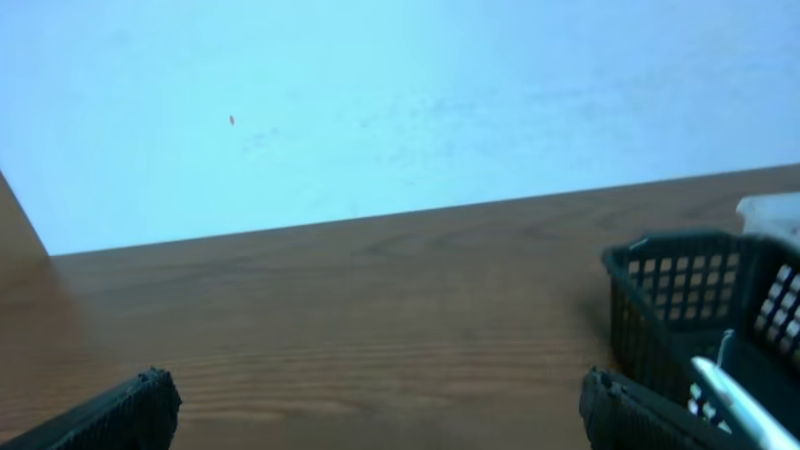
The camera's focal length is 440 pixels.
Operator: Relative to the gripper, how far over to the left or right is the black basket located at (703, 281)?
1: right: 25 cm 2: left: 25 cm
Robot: 1
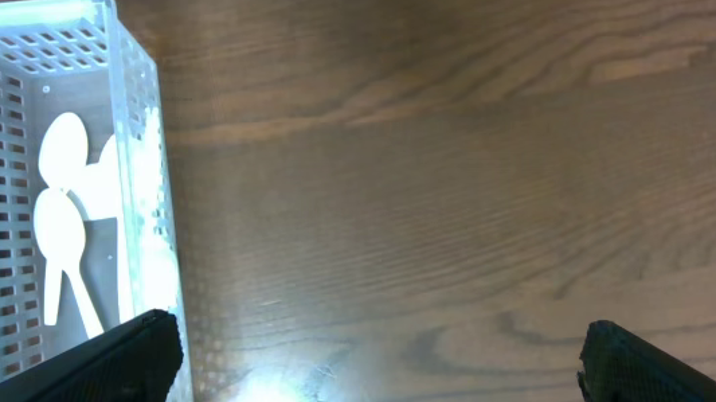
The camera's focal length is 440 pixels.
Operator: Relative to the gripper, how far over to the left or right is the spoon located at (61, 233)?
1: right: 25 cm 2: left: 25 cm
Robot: 2
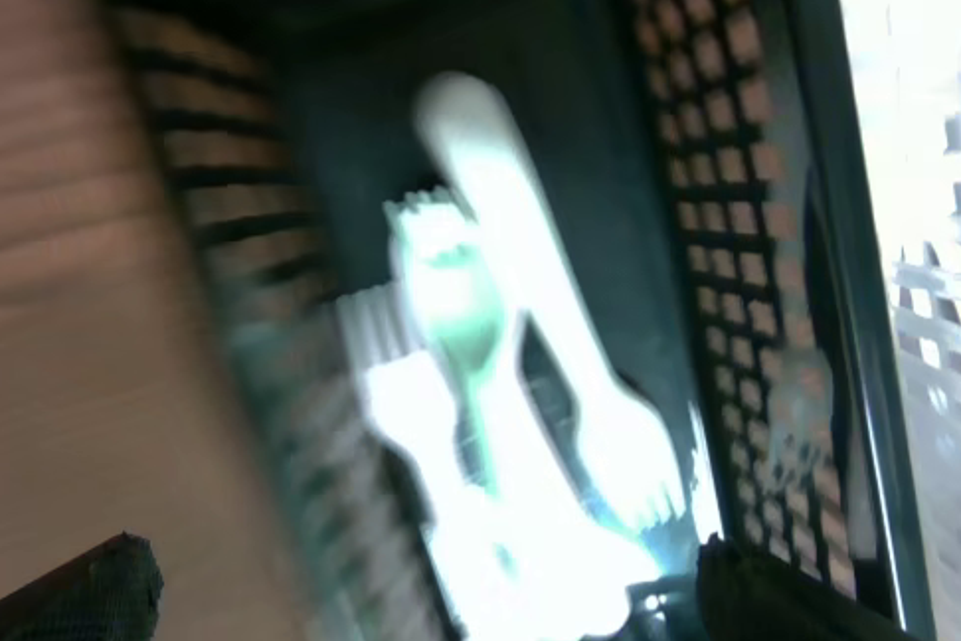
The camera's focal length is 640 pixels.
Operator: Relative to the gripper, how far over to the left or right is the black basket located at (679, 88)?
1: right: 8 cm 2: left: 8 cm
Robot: 1
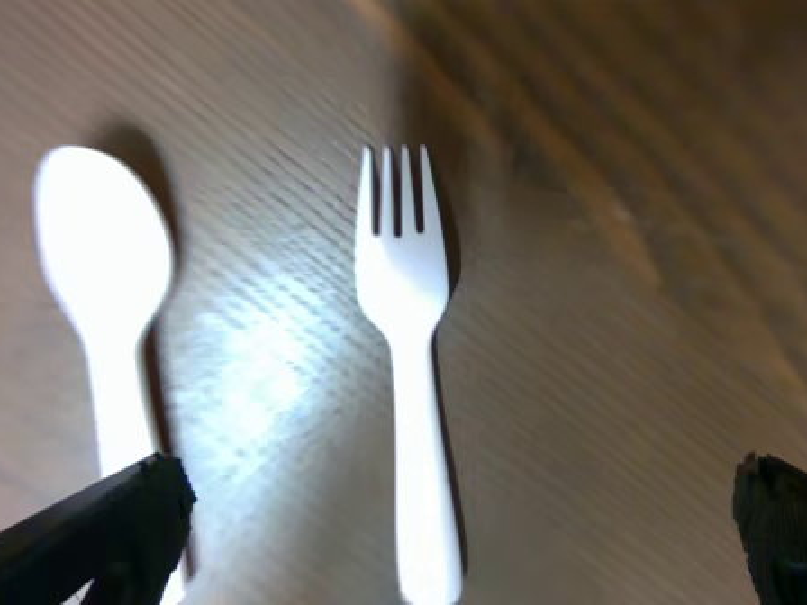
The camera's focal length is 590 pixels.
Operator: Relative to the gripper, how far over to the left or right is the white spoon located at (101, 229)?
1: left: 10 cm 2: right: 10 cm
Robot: 1
